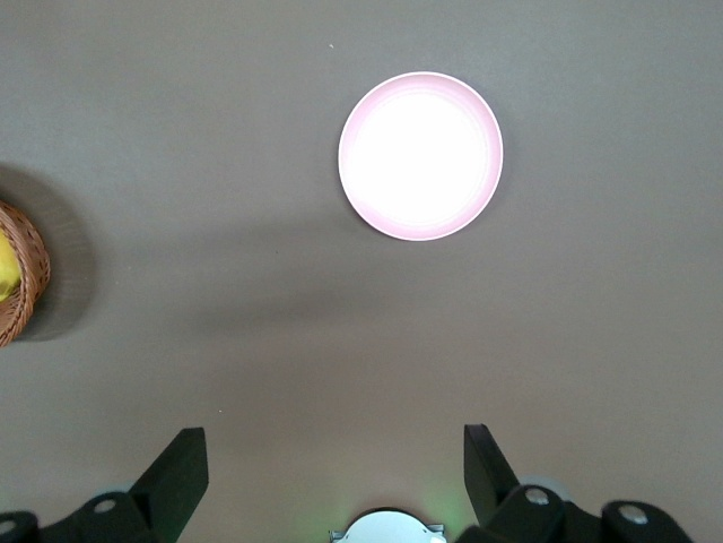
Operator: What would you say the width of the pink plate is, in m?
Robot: 0.195
